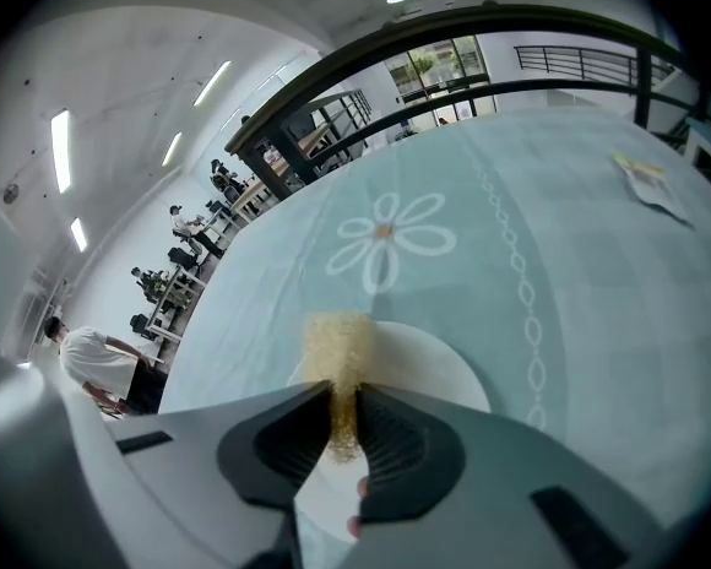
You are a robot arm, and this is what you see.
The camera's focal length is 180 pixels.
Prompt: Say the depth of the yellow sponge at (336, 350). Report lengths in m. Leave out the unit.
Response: 0.104

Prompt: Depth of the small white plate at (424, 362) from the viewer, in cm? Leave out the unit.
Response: 11.1

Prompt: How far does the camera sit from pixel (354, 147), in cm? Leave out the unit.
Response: 184.7

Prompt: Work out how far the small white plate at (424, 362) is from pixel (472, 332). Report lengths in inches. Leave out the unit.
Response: 1.5

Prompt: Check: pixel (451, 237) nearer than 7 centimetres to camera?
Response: No

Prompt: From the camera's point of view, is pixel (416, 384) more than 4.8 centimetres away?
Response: Yes

